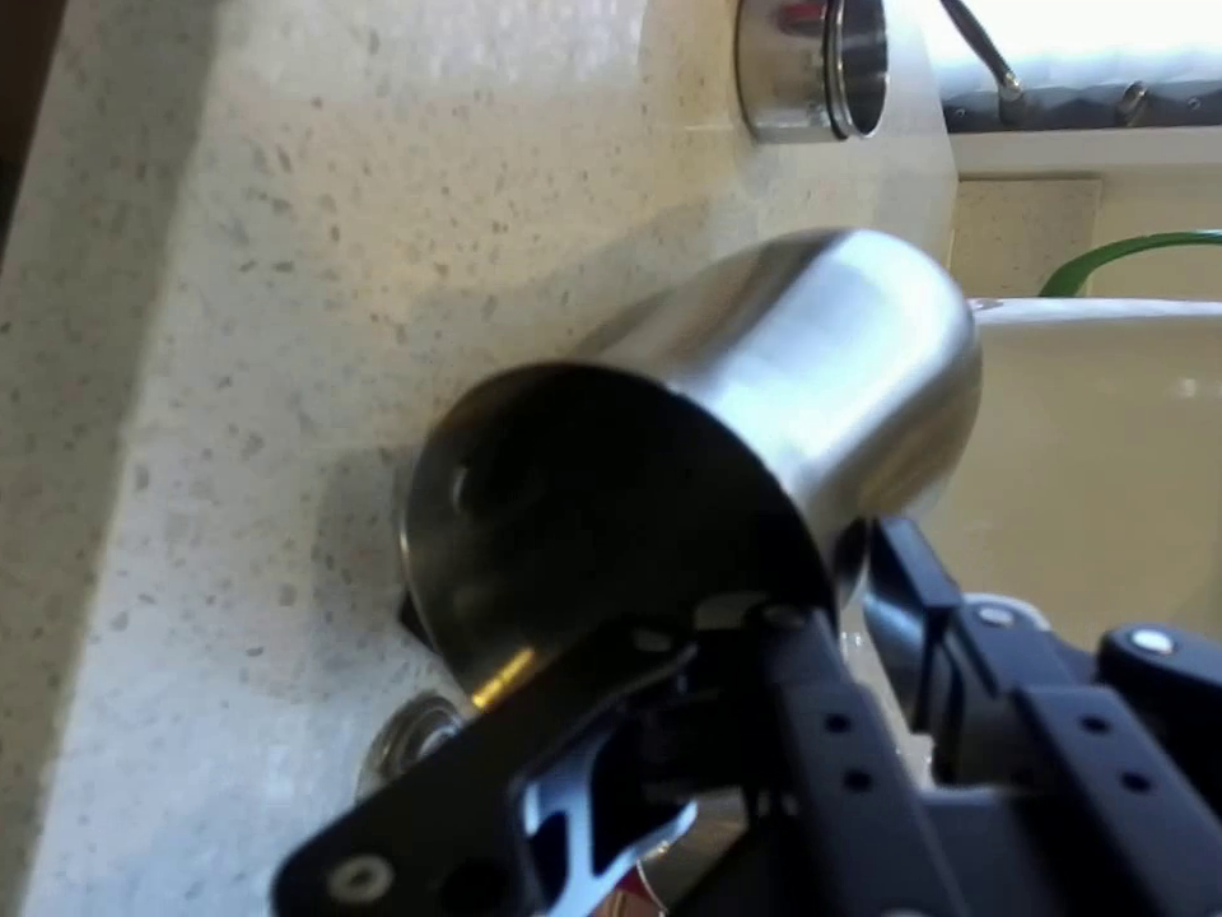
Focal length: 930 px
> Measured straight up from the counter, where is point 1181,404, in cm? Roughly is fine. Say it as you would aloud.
fourteen centimetres
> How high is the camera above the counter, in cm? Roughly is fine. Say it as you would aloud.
eleven centimetres
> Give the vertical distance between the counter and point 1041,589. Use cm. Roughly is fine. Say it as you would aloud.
ten centimetres
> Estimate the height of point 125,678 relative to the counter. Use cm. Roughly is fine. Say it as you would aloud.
zero centimetres
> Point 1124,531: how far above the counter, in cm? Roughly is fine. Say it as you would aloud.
thirteen centimetres
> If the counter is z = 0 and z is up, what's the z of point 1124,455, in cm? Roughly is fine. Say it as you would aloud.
twelve centimetres
